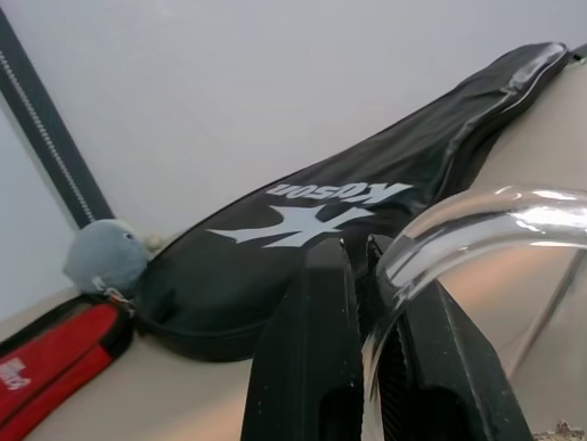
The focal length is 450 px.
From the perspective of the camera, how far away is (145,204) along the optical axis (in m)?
0.699

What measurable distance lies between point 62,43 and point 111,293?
1.377ft

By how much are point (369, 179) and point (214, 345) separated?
0.646 feet

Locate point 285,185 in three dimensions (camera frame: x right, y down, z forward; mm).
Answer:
(-7, -37, 475)

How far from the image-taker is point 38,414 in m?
0.292

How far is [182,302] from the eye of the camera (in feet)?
1.055

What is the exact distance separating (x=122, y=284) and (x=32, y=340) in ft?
0.249

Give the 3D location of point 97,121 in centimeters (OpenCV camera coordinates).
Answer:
(-28.2, -14.4, 65.6)

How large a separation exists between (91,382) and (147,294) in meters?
0.071

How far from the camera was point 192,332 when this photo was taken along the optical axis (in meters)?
0.292

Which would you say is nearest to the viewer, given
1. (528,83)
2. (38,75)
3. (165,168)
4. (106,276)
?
(106,276)

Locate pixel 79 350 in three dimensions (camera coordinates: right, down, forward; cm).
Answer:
(-14.9, 9.1, 32.0)

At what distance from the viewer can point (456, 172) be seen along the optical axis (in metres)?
0.376

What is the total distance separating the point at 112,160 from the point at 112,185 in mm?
37

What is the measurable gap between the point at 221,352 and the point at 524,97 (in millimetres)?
412

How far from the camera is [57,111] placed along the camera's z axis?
633mm

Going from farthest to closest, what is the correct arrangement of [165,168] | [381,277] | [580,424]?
[165,168] > [580,424] > [381,277]

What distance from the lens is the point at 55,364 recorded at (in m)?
0.315

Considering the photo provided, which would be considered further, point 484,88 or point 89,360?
point 484,88

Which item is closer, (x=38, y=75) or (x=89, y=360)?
(x=89, y=360)

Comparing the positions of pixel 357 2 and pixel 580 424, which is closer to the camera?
pixel 580 424

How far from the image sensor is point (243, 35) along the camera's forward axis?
2.391 feet

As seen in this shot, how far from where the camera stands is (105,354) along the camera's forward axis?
0.319 meters
